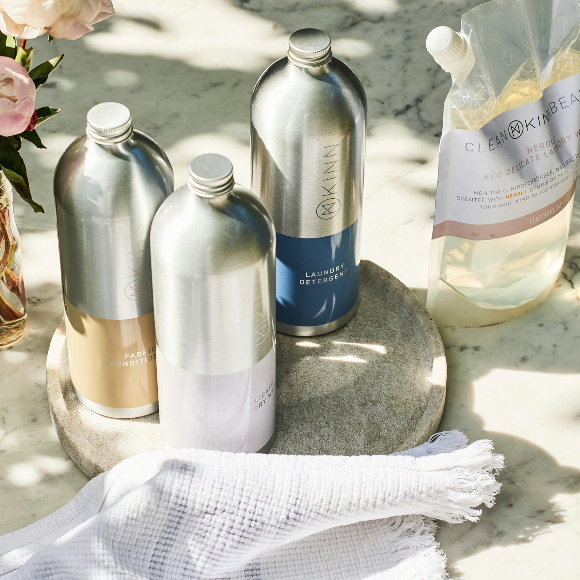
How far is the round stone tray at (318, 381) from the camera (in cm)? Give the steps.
Opposite edges: (52, 423), (442, 343)
Actual size ≈ 31.3 cm
Size in pixels = √((442 − 52)² + (423 − 343)²) = 398 px
Focal length ≈ 1880 px
Distance = focal length × actual size ÷ size in pixels = 1880 × 31.3 ÷ 398 = 147.8 cm
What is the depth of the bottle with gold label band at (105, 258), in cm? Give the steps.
Opposite edges: (113, 102), (113, 417)
Actual size ≈ 22.4 cm
Size in pixels = 417 − 102 = 315 px
Distance = focal length × actual size ÷ size in pixels = 1880 × 22.4 ÷ 315 = 133.7 cm
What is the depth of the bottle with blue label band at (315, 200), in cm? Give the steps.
Opposite edges: (307, 28), (307, 336)
Actual size ≈ 23.1 cm
Size in pixels = 336 − 28 = 308 px
Distance = focal length × actual size ÷ size in pixels = 1880 × 23.1 ÷ 308 = 141.0 cm
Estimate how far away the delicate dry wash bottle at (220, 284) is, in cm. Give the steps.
Opposite edges: (212, 153), (212, 450)
Actual size ≈ 20.7 cm
Size in pixels = 450 − 153 = 297 px
Distance = focal length × actual size ÷ size in pixels = 1880 × 20.7 ÷ 297 = 131.0 cm
